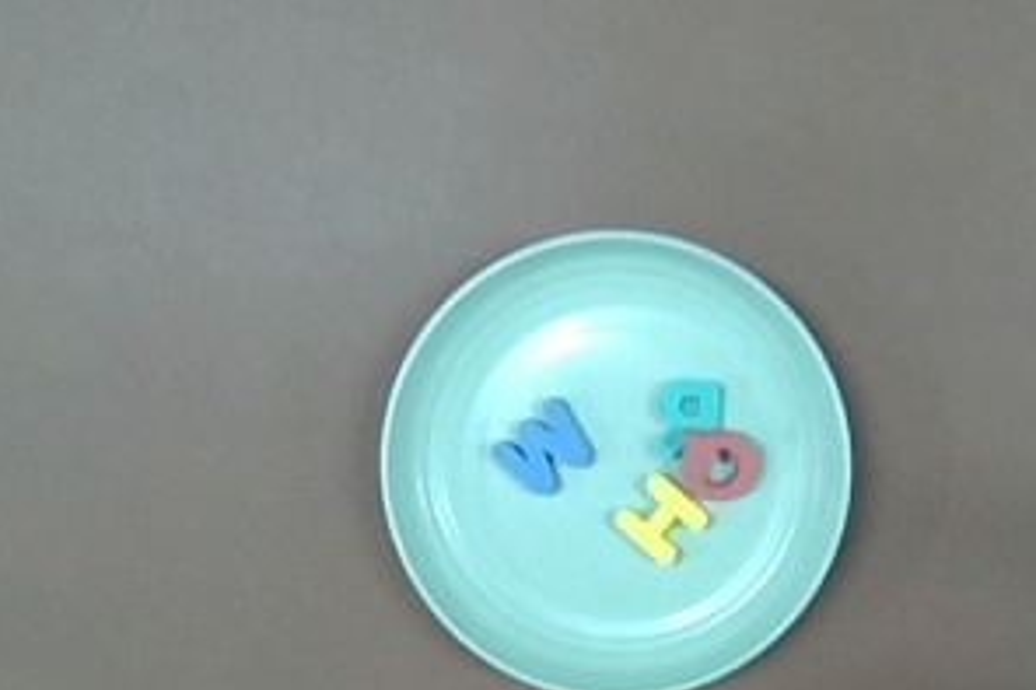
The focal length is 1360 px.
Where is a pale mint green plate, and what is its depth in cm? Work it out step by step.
Position in the image: (589, 323)
Edge pixels: (383, 465), (848, 465)
Span in the image = 848 - 383 = 465 px
Physical span: about 19.8 cm
Distance from the camera = focal length * physical span / span in the image = 1360 * 19.8 / 465 = 57.9 cm
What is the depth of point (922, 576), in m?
0.605
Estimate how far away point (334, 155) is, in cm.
58.3
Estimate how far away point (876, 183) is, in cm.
57.9
